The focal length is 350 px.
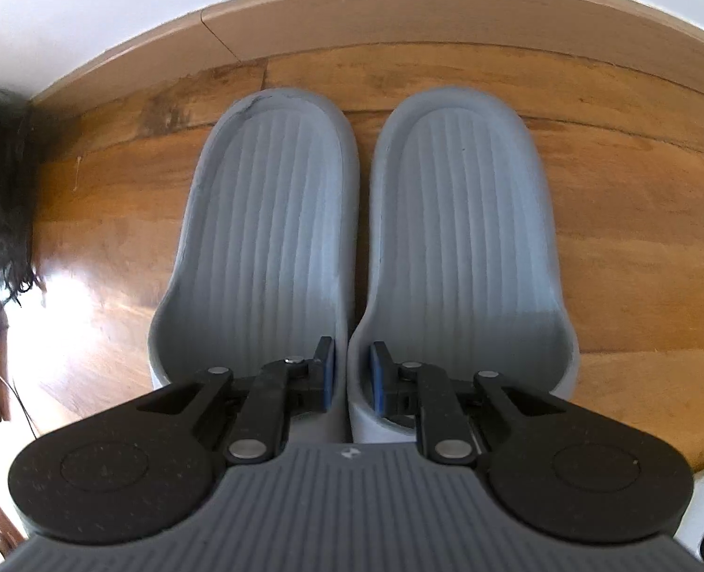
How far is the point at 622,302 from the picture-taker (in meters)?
0.223

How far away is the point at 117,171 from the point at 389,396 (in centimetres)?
44.3

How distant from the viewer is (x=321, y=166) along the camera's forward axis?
195 millimetres

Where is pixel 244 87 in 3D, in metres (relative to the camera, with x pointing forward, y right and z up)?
(0.290, -0.107, 0.195)

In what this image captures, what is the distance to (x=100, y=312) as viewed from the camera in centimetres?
36.5

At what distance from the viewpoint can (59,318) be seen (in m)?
0.400

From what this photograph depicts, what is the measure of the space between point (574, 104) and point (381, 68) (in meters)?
0.175

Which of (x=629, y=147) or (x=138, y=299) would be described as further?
(x=138, y=299)

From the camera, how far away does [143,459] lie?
0.158ft

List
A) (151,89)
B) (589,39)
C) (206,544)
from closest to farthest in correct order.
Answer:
(206,544) < (589,39) < (151,89)

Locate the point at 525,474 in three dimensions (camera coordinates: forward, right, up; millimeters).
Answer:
(47, 29, -32)

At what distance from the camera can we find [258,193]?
198 millimetres

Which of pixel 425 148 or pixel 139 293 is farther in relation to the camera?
pixel 139 293

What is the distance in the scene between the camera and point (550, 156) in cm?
23.4

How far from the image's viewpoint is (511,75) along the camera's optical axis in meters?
0.231

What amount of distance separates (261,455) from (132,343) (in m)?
0.383

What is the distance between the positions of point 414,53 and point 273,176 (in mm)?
172

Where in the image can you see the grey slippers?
[303,236]

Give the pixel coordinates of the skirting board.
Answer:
(392, 29)
